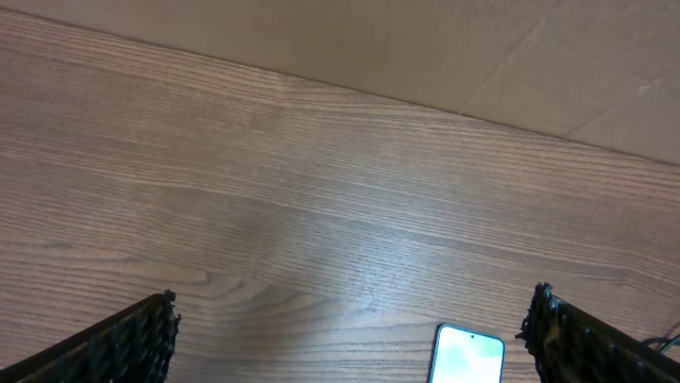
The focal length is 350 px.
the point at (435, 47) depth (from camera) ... 13.7 inches.
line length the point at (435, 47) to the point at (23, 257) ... 18.8 inches.
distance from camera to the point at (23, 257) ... 14.1 inches.
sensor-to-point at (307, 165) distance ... 16.2 inches.
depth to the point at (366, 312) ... 14.9 inches.
